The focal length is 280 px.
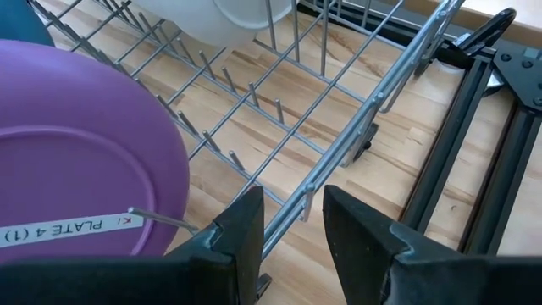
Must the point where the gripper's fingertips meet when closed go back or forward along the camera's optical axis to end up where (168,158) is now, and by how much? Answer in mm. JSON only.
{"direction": "forward", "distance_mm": 80}

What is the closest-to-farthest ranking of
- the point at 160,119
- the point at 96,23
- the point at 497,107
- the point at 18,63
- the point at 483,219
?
the point at 18,63 → the point at 160,119 → the point at 483,219 → the point at 497,107 → the point at 96,23

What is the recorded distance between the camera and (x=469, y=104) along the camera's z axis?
0.960ft

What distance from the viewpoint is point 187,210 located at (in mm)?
296

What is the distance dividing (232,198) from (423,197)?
190mm

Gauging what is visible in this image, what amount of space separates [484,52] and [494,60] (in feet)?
0.05

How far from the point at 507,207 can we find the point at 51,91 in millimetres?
353

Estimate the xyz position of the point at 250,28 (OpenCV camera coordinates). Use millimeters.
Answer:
(-19, -112, 248)

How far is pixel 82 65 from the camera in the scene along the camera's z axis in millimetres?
146

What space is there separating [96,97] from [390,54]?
32.4 centimetres

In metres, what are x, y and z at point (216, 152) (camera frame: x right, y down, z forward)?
(-0.061, 0.000, 0.303)

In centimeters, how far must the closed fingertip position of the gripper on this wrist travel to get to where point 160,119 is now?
11.6

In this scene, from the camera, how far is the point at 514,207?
262 millimetres

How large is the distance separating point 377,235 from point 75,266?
2.33 inches

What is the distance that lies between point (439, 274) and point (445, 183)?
0.28 metres

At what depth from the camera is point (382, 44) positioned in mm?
348

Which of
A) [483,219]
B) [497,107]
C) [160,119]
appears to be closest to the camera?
[160,119]

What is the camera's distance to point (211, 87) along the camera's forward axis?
35.1 centimetres

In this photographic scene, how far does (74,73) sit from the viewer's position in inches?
5.55

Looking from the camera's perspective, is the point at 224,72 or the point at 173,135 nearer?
the point at 173,135

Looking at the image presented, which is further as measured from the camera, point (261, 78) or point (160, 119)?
point (261, 78)

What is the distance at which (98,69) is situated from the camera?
0.15 meters

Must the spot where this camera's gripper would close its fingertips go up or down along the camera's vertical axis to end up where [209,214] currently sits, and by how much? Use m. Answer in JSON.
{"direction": "down", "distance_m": 0.048}

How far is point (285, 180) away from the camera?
0.975 feet

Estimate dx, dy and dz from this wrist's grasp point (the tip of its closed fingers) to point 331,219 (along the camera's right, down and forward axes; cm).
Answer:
(1.0, 0.5, -1.3)

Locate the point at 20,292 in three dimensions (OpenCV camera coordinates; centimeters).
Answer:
(-3.2, 1.8, 3.5)
